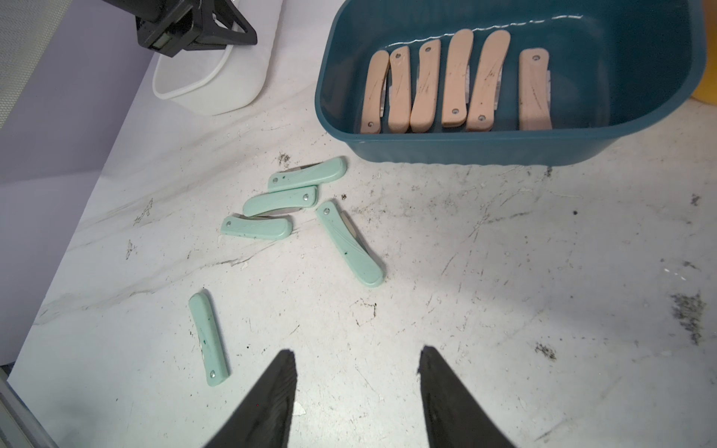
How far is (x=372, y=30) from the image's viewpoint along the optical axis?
0.275 meters

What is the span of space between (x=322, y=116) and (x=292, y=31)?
241 millimetres

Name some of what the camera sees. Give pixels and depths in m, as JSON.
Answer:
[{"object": "white box", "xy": [216, 89], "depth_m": 0.310}]

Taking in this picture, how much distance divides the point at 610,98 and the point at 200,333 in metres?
0.424

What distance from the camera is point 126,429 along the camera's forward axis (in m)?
0.285

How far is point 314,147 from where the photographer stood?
299 millimetres

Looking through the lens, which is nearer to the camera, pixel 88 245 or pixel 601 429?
pixel 601 429

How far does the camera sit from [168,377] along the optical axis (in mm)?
284

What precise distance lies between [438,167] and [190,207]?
32.6 centimetres

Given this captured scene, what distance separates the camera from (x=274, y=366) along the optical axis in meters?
0.083

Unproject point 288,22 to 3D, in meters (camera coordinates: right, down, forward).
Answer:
(-0.099, -0.278, 0.381)

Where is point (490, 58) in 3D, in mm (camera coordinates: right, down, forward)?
(129, -141, 236)

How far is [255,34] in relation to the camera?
298mm

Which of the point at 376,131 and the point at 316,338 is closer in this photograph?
the point at 316,338

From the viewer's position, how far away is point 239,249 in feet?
0.976

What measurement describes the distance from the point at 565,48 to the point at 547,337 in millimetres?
229

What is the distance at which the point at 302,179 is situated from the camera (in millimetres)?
281

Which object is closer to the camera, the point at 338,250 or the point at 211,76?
the point at 338,250
